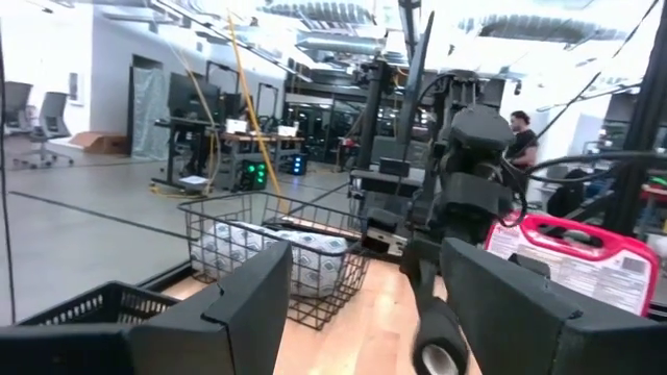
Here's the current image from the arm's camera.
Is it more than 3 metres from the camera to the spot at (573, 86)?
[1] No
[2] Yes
2
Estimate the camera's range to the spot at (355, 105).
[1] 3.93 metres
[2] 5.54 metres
2
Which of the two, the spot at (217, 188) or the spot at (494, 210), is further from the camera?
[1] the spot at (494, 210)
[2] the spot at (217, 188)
2
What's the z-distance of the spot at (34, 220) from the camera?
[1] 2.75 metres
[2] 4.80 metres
1
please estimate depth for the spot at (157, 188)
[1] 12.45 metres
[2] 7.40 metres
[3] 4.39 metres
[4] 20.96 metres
3
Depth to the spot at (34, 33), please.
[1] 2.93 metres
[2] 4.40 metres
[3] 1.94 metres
2
